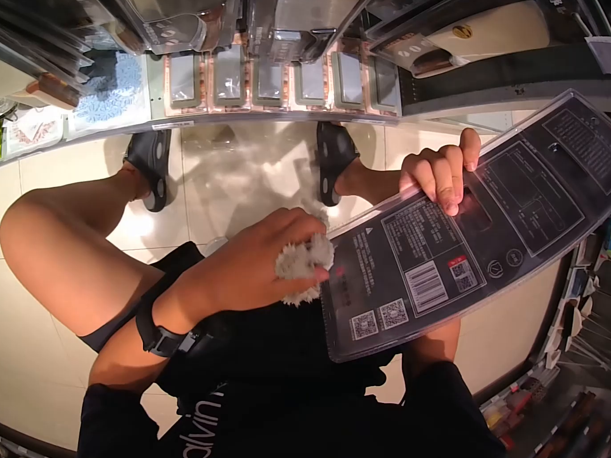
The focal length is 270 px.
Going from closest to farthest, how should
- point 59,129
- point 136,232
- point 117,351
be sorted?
point 117,351
point 59,129
point 136,232

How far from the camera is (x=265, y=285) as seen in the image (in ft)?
0.758

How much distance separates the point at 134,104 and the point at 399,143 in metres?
0.754

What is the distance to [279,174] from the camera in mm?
741

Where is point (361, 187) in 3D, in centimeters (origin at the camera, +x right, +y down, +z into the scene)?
(14.0, -10.2, 67.0)

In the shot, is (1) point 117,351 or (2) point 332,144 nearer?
(1) point 117,351

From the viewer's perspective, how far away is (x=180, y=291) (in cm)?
22.9

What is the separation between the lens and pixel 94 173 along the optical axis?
22.85 inches

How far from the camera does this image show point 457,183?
0.699 feet

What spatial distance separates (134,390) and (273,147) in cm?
65.0

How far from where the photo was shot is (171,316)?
223 mm

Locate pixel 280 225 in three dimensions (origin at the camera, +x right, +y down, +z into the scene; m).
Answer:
(-0.023, -0.004, 0.250)

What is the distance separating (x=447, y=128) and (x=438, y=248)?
2.413 ft

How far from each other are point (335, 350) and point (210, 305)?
11.8 cm

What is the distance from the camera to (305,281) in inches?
9.11

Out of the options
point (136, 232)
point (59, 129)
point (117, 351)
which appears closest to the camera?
point (117, 351)

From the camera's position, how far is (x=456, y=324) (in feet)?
1.022

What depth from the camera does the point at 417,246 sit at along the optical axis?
220 millimetres

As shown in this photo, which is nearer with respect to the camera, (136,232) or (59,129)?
(59,129)

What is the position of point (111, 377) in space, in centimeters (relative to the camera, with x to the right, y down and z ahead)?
(-20.9, 16.7, 21.2)

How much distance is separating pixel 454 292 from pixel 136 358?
309 mm

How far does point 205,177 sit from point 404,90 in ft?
2.282
